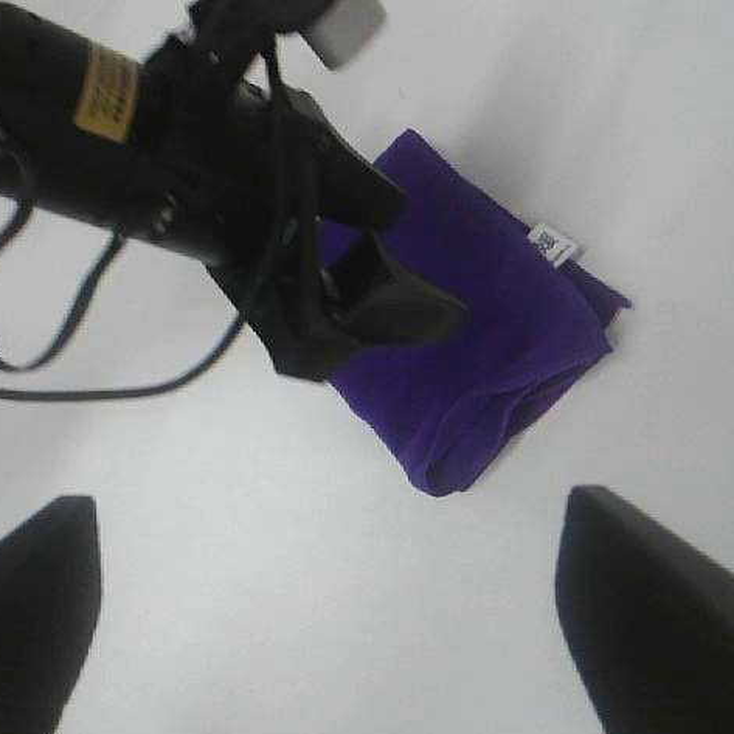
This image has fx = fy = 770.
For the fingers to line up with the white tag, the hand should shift 0.12 m right.
